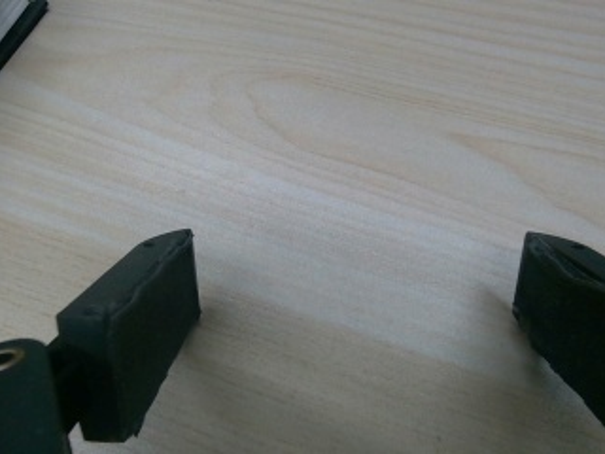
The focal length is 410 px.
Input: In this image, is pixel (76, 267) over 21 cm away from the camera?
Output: no
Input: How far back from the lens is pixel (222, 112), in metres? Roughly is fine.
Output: approx. 0.14 m
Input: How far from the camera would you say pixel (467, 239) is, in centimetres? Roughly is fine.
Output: approx. 11 cm
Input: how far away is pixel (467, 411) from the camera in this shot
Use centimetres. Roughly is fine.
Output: approx. 9 cm
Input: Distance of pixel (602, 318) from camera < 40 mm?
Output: no
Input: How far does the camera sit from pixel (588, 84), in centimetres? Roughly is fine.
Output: approx. 14 cm
